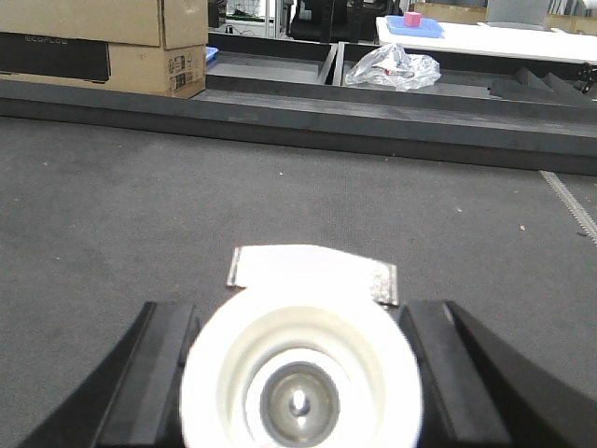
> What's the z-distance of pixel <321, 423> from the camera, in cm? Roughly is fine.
Looks like 9 centimetres.
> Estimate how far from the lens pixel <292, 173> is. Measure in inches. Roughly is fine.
Close to 33 inches.
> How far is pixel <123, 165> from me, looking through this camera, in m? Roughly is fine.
0.81 metres from the camera.
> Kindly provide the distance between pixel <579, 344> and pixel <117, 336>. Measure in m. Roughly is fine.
Around 0.52 metres.
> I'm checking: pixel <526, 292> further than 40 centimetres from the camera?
yep
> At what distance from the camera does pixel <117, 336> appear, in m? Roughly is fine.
That's 0.50 metres.
